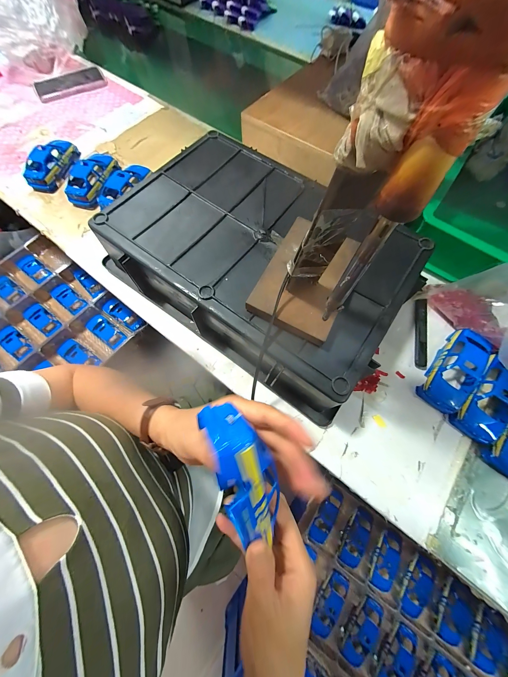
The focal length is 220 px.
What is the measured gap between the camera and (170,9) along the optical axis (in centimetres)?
78.3

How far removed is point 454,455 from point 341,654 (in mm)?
590

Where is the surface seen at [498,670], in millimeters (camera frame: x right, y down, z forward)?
(553, 751, 508)

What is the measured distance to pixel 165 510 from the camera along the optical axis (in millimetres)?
233

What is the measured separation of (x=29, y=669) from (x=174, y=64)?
1.338m

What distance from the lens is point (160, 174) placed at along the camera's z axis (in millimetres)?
347

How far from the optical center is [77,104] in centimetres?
56.9

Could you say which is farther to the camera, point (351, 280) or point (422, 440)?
point (422, 440)

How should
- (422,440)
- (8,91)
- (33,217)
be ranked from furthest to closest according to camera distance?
(8,91), (33,217), (422,440)

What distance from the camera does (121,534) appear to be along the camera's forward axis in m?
0.189

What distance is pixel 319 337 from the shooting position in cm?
24.9

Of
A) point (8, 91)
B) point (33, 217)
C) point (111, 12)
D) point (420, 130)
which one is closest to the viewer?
point (420, 130)

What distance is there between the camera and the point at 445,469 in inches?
11.84

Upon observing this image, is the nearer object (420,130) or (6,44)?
(420,130)

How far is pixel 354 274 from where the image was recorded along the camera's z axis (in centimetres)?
15.5

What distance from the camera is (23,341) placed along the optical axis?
1.899ft

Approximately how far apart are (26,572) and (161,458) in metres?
0.223

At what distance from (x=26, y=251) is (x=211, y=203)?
0.680m

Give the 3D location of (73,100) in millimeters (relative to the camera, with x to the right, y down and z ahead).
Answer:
(-458, -605, 570)

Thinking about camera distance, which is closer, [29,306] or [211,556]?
[211,556]

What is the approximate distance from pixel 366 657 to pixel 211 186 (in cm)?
100.5

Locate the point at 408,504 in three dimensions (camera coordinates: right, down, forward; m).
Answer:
(0.196, 0.211, 0.286)

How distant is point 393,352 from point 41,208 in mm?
704
